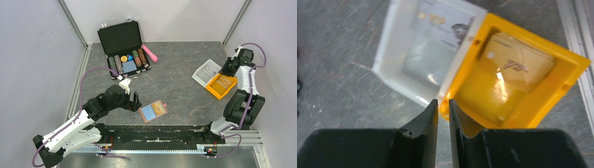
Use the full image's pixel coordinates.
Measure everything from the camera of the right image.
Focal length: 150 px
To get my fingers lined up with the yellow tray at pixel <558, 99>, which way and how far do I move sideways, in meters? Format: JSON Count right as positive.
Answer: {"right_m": 0.131}
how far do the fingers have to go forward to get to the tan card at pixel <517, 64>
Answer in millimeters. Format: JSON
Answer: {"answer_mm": 74}
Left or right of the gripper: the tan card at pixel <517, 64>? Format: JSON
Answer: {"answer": "right"}
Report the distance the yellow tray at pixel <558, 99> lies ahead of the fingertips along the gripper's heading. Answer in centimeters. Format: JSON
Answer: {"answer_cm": 1.4}
